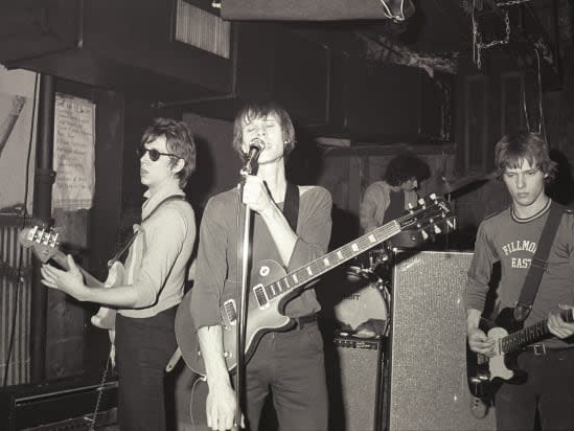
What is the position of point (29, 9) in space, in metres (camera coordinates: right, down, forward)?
(-1.45, -1.16, 2.97)

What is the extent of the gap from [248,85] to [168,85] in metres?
0.73

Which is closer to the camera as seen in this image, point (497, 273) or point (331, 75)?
point (497, 273)

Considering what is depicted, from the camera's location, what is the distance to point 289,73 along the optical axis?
15.8 feet

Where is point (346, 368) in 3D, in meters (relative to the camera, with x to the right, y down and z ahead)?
(0.41, 1.07, 3.74)

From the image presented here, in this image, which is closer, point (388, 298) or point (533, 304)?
point (533, 304)

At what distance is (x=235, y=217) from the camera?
2.12 m

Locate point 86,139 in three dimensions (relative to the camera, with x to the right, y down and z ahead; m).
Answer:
(-1.57, -0.59, 4.14)

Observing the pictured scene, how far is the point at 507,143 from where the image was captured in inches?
116

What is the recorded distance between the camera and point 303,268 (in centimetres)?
205

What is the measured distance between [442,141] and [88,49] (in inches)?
206

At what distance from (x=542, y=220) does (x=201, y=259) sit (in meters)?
1.78

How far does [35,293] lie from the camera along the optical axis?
381cm

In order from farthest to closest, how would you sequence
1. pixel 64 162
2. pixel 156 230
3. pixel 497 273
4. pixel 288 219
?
pixel 64 162, pixel 497 273, pixel 156 230, pixel 288 219

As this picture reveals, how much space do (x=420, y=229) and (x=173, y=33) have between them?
219 centimetres

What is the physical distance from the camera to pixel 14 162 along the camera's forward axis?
374 cm

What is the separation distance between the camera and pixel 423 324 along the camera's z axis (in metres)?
3.52

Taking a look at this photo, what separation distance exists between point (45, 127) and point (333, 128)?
9.24 feet

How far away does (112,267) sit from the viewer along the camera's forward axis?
310 cm

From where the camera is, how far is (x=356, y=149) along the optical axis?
7767mm

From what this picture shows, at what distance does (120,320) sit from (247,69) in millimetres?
2376

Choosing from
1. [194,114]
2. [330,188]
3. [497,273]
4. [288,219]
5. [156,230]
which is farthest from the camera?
[330,188]
